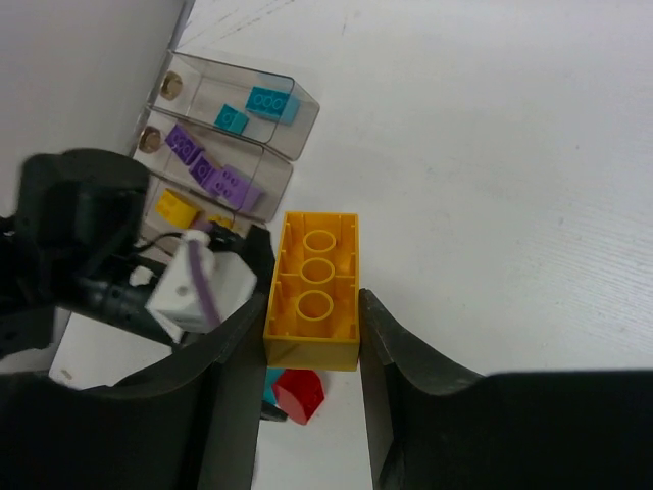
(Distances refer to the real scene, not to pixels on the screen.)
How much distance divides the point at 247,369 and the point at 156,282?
0.202 metres

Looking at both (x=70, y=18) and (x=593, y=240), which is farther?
(x=70, y=18)

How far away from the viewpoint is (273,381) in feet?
1.293

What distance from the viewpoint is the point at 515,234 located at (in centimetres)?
36.0

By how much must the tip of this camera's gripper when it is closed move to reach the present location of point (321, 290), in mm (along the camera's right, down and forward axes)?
(3, -4, -2)

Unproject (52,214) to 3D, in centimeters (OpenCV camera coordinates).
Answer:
(-16.3, -1.9, 23.6)

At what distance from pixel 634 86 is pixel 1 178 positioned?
30.43 inches

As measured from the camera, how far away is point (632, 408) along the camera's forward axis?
3.2 centimetres

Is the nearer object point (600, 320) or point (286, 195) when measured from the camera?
point (600, 320)

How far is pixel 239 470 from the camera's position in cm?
9.3

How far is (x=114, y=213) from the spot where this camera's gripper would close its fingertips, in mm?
171

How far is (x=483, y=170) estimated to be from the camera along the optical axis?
0.382 m

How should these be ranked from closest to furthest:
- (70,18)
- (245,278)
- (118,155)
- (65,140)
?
(245,278) → (118,155) → (70,18) → (65,140)

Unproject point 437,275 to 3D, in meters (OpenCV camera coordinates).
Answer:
(0.104, 0.026, 0.387)

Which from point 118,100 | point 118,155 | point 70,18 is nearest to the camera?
point 118,155

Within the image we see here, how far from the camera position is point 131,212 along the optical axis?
0.260m

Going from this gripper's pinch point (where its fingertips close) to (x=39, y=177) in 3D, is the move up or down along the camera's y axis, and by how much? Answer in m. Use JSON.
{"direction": "up", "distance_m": 0.060}

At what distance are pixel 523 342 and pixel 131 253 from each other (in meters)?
0.323

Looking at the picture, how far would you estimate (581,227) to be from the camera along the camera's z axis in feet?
1.106

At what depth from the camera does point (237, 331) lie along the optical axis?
103mm

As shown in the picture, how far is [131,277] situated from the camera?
0.906 ft

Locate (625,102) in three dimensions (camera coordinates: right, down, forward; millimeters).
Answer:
(251, -122, 336)

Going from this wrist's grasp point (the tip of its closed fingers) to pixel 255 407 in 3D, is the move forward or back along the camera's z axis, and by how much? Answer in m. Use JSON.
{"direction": "back", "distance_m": 0.036}

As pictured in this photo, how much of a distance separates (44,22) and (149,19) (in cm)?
16.8

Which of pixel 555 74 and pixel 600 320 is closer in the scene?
pixel 600 320

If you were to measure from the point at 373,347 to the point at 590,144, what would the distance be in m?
0.348

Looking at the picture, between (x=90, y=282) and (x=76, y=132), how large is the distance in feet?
1.605
